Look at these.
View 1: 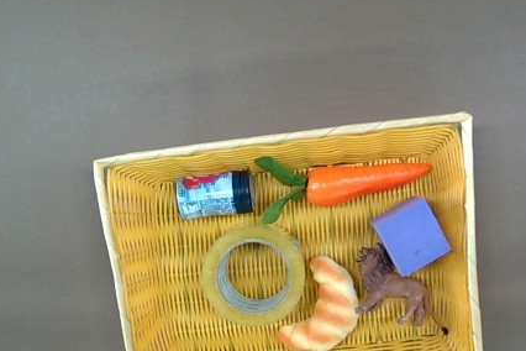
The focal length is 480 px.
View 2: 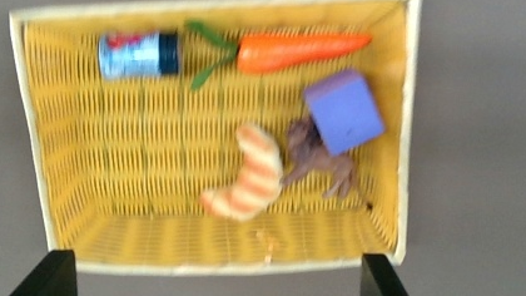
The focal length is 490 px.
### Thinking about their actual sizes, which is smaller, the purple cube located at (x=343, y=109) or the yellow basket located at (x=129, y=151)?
The purple cube

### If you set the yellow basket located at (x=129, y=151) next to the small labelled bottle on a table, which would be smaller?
The small labelled bottle

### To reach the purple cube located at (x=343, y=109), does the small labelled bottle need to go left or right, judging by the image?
Right

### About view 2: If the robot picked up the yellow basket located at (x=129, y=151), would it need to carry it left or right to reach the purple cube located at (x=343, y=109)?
Right

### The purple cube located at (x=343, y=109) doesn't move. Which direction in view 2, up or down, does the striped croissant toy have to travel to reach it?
Up

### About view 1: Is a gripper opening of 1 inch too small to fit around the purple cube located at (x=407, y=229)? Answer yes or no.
Yes

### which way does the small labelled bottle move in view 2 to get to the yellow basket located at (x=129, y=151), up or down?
Down

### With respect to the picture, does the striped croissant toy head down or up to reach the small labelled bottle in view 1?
Up

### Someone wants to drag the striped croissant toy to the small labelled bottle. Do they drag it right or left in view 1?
Left

